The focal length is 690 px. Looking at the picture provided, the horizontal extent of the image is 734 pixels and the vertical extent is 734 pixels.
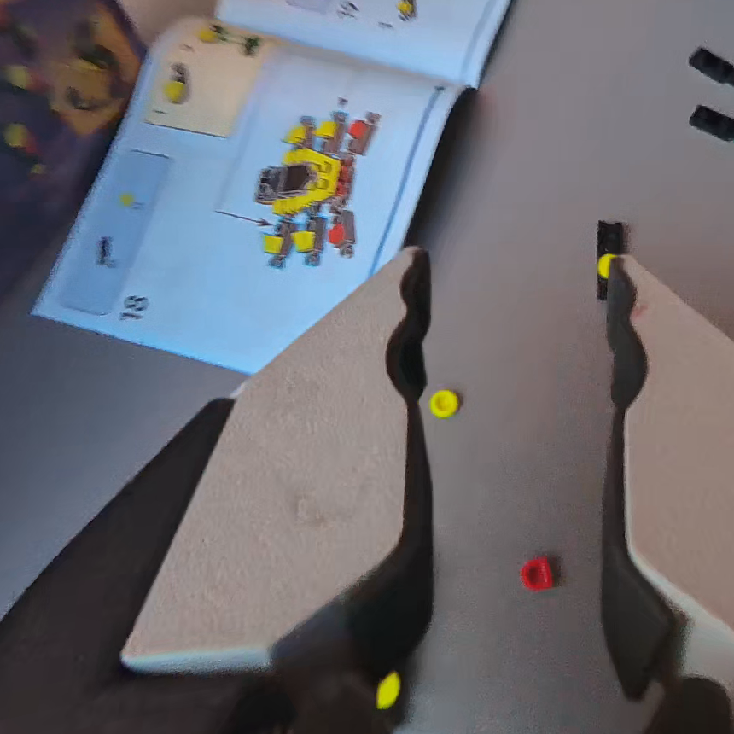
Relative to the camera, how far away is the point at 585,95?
24.0 cm

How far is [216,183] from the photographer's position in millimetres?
231

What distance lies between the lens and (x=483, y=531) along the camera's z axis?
0.192 meters

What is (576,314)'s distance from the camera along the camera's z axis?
0.689 ft

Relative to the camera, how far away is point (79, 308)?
0.764 ft

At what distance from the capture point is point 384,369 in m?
0.101

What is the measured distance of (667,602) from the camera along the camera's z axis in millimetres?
65

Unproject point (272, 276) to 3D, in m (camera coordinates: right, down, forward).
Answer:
(-0.026, -0.028, 0.220)

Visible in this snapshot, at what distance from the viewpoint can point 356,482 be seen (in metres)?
0.084

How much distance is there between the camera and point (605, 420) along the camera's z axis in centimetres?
19.6
